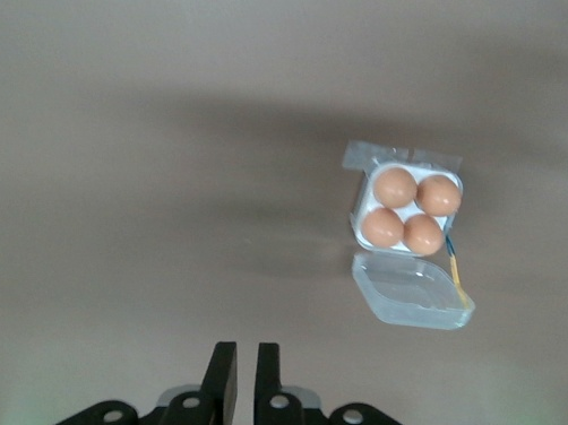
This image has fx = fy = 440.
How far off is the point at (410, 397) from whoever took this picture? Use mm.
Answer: Approximately 639mm.
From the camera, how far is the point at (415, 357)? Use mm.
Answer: 607mm.
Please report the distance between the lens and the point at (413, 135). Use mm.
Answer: 469mm or so.
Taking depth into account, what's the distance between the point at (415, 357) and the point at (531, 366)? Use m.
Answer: Around 0.18m.
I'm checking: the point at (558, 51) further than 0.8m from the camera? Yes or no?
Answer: No.
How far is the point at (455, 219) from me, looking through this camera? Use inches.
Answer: It's roughly 20in from the lens.
